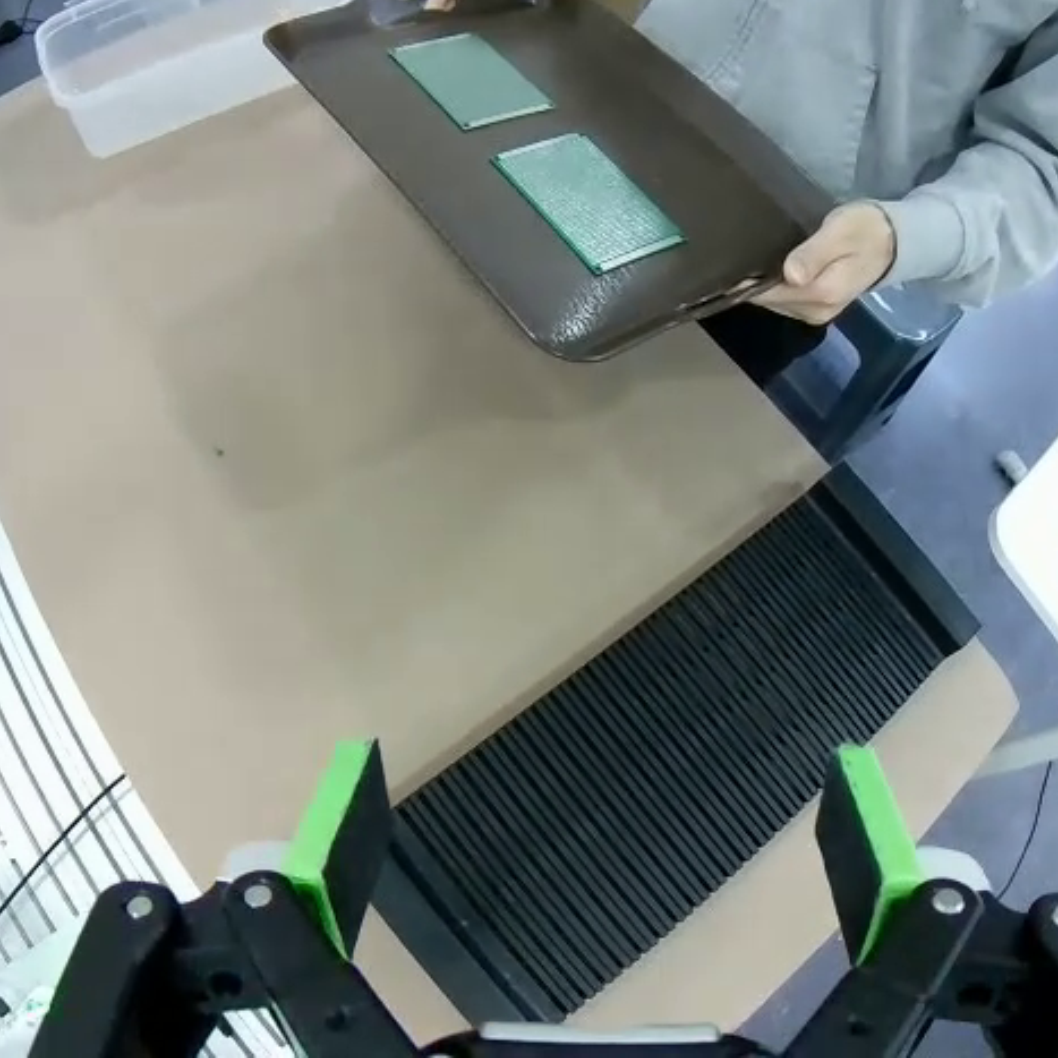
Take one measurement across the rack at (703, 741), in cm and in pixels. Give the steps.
True size ~ 17.8 cm
Opposite edges: (590, 663), (751, 857)
Size in the image = sqrt((751 - 590)**2 + (857 - 663)**2) = 252 px
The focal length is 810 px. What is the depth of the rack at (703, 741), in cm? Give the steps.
Depth = focal length * true size / size in the image = 810 * 17.8 / 252 = 57.2 cm
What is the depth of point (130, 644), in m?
0.513
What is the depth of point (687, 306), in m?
0.488
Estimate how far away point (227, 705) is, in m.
0.513
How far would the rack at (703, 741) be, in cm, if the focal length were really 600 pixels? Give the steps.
Depth = focal length * true size / size in the image = 600 * 17.8 / 252 = 42.4 cm
